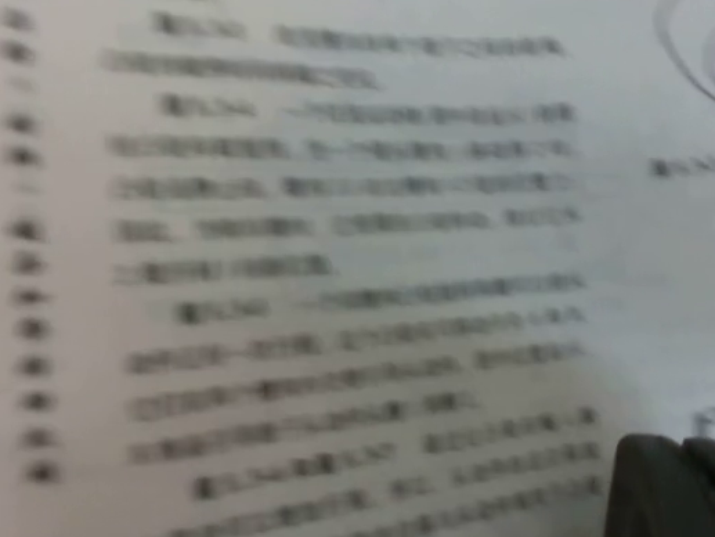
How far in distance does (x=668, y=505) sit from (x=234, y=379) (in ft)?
0.179

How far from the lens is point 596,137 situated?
0.131 metres

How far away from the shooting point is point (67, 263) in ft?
0.345

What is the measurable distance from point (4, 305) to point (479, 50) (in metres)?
0.078

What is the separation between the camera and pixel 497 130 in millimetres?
130

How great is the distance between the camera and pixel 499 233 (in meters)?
0.127

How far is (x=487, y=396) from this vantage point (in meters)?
0.122

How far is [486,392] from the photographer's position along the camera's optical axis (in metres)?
0.122

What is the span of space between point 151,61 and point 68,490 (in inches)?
2.26

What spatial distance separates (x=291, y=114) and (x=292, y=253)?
20 mm

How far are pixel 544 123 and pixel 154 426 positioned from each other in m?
0.074

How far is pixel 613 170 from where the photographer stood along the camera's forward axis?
13.1 cm

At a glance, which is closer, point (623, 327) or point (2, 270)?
point (2, 270)

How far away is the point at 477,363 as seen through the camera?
4.84 inches

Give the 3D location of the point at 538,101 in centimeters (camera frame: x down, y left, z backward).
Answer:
(-2.6, -2.8, -13.1)

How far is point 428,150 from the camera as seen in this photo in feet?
0.409

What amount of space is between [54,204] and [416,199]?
5.0 cm

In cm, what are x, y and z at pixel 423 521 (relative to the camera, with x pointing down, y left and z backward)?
(3.5, -0.9, -11.4)

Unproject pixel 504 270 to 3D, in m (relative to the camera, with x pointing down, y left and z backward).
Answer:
(0.000, -0.022, -0.126)

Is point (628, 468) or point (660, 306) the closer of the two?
point (628, 468)
